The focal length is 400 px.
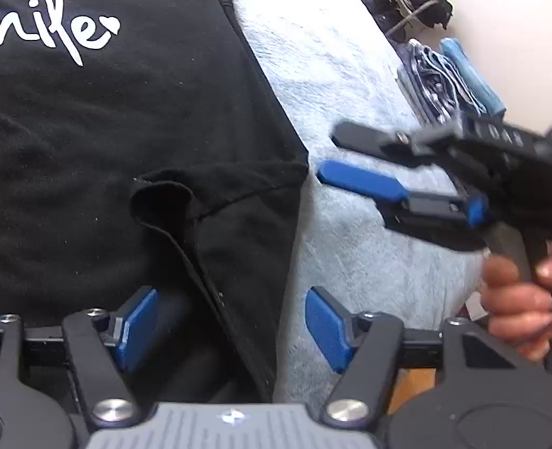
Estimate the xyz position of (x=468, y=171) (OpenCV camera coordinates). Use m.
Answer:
(0.100, -0.026, 0.187)

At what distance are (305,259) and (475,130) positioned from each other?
0.158 metres

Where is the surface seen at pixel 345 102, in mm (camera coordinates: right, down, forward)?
(84, -143, 451)

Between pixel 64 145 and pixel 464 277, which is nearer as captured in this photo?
pixel 64 145

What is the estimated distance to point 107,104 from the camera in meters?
0.211

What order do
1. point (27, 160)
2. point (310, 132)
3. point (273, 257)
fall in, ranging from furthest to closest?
point (310, 132), point (273, 257), point (27, 160)

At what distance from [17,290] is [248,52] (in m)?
0.275

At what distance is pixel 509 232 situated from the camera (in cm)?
19.8

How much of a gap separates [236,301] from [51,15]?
0.220 metres

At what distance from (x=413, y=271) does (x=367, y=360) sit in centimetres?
35.8

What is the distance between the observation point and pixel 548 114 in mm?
1269

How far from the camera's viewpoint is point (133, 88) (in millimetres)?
227

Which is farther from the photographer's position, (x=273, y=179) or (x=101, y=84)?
(x=273, y=179)

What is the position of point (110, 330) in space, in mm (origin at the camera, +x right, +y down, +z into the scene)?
(-43, 28, 95)

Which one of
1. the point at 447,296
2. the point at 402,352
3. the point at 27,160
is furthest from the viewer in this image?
the point at 447,296

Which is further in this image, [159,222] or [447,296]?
[447,296]

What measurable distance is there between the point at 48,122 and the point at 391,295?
31.6cm

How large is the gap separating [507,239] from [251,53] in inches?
10.20

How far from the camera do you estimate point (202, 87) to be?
27.0 centimetres

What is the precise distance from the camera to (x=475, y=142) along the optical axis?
0.535 feet

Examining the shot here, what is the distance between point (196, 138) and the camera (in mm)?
249

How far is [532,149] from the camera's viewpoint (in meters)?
0.161

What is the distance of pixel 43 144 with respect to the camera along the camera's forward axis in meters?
0.178
